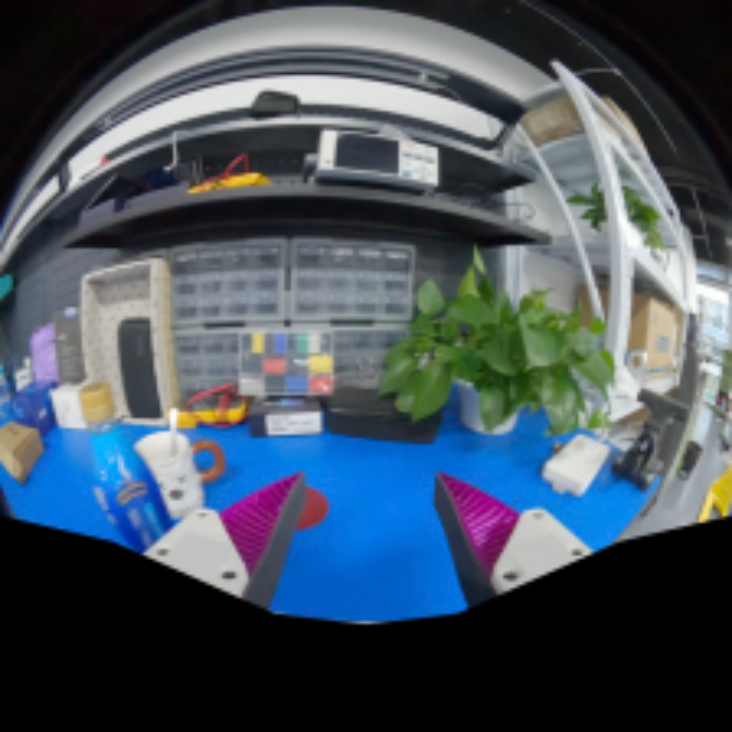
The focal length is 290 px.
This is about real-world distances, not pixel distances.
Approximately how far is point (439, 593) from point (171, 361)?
64.4 centimetres

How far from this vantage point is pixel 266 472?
405 millimetres

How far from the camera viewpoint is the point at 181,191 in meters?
0.420

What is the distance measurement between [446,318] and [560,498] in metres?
0.378

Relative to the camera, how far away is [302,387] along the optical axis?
57.0 cm

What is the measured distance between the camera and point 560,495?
1.120 ft

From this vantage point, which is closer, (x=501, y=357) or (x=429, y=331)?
(x=501, y=357)

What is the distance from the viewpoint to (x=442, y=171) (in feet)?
2.256

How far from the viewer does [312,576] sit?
23.3 centimetres

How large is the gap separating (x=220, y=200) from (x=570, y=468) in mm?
741

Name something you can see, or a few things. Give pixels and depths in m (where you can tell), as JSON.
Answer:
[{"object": "potted green plant", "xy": [498, 344], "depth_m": 0.359}, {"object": "colourful checker box", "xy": [289, 367], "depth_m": 0.564}, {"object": "white box", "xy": [576, 465], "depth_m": 0.354}, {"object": "blue tabletop", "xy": [367, 475], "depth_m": 0.420}, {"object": "small blue bottle", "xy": [132, 501]}]

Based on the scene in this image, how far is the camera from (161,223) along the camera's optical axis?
45.9 centimetres

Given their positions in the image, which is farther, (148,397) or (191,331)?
(191,331)

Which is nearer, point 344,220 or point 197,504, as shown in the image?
point 197,504

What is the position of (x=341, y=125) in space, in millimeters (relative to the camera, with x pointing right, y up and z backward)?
(-59, 533, -464)

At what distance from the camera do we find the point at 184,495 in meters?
0.267

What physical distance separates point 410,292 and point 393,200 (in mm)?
241

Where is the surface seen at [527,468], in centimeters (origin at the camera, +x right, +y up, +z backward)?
(28.4, -18.6, -42.5)
